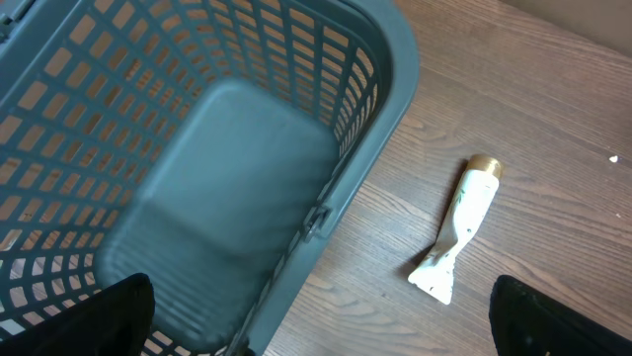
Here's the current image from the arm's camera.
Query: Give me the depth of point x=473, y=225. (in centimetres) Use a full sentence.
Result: The camera is separated from point x=473, y=225 by 43.7 centimetres.
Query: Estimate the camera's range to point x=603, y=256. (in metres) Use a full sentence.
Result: From the viewpoint of this photo, point x=603, y=256 is 0.461 metres away.
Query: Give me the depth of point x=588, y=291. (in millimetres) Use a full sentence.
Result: Point x=588, y=291 appears at a camera distance of 454 millimetres.
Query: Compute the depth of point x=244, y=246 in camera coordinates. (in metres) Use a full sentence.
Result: From where the picture was taken, point x=244, y=246 is about 0.467 metres away.
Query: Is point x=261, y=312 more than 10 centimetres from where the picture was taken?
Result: Yes
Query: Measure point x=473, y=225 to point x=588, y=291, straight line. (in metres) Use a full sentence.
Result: Point x=473, y=225 and point x=588, y=291 sit about 0.199 metres from each other.
